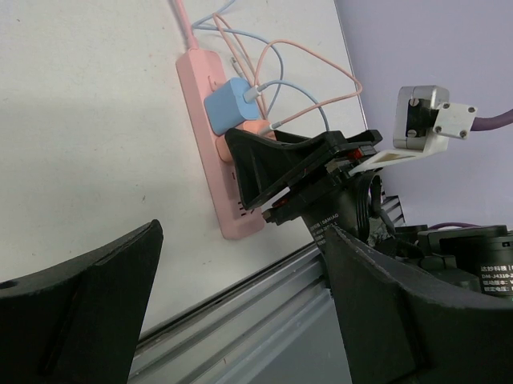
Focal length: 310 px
If a plan requires the power strip to be right of the gripper in the camera view, is that requirement met?
A: no
B: yes
-> A
Relative to the power strip, is a rightward gripper move in the camera view a move toward or away from it?
A: away from
B: toward
-> A
